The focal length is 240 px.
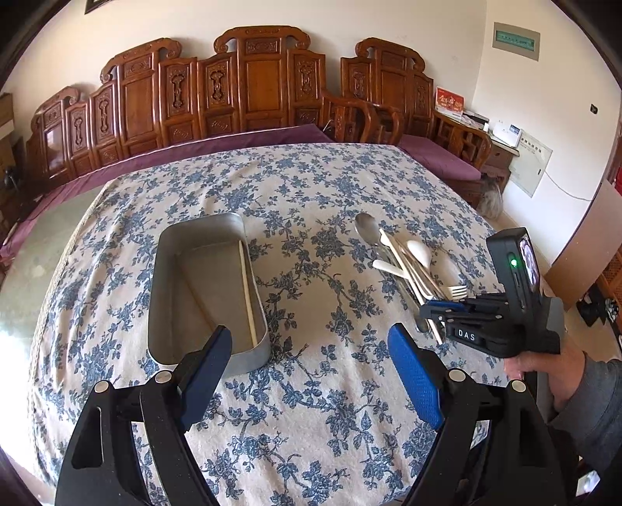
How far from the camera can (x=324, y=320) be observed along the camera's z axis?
0.278 m

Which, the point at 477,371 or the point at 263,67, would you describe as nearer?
the point at 477,371

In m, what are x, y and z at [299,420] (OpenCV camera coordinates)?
(-0.010, 0.151, 0.196)

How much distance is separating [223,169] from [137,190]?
23.4cm

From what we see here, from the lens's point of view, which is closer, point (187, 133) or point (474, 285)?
point (474, 285)

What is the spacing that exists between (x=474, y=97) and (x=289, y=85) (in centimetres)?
159.1

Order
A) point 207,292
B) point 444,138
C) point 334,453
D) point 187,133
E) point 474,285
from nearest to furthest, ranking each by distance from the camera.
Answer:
point 334,453
point 207,292
point 474,285
point 187,133
point 444,138

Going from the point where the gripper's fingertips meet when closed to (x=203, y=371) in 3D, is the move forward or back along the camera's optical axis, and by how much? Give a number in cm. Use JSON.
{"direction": "back", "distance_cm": 4.7}

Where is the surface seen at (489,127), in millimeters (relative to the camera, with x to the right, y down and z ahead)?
(1400, -1077, 1244)

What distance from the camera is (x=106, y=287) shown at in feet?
0.903

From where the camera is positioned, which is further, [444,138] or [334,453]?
[444,138]

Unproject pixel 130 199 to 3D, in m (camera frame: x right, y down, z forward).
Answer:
(-0.439, -0.160, 0.447)

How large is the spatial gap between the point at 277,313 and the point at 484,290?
0.336 metres

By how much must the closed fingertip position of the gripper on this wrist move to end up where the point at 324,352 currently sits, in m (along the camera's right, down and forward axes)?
(0.015, 0.061, 0.120)

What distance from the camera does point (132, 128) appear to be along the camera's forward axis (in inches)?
34.73

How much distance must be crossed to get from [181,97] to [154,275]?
1.220 meters

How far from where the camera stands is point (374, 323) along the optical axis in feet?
0.916

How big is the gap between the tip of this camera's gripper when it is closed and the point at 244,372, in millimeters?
136

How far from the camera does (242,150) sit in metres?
0.620

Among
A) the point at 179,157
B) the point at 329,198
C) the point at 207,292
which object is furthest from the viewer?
the point at 179,157

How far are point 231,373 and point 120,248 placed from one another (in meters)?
0.321

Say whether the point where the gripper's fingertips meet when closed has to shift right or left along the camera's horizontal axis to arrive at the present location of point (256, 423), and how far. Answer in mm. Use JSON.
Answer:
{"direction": "left", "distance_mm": 52}

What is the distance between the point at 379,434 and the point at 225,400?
0.520ft

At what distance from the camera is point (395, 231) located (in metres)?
0.407

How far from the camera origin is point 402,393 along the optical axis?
218 millimetres

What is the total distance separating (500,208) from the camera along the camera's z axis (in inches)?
54.79

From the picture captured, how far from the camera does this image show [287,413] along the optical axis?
201 mm
